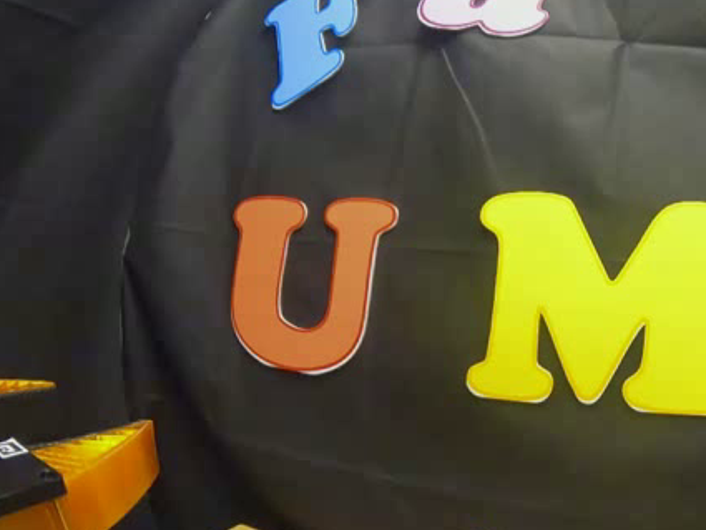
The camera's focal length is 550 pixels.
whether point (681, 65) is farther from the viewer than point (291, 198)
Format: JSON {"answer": false}
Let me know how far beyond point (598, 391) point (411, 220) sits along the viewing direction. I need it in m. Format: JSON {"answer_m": 0.159}
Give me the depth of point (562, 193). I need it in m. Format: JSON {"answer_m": 0.681}
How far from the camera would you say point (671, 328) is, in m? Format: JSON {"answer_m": 0.583}
